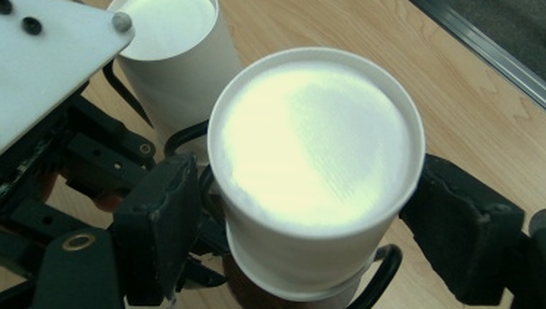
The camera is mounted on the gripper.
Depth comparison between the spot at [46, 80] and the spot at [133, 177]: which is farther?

spot at [133, 177]

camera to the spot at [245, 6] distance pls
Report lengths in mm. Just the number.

375

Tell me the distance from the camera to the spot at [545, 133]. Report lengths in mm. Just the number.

288

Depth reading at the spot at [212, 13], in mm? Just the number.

152

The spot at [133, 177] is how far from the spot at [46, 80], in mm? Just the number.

68

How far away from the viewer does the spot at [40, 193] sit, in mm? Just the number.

133

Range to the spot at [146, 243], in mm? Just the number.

65

